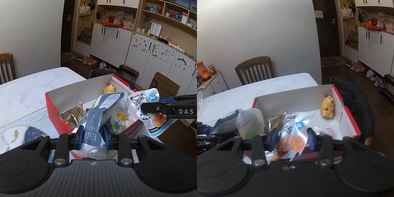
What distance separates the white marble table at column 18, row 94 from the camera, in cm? 42.1 cm
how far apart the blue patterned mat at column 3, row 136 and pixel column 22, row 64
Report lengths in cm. 102.2 cm
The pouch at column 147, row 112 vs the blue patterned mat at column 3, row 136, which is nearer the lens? the pouch
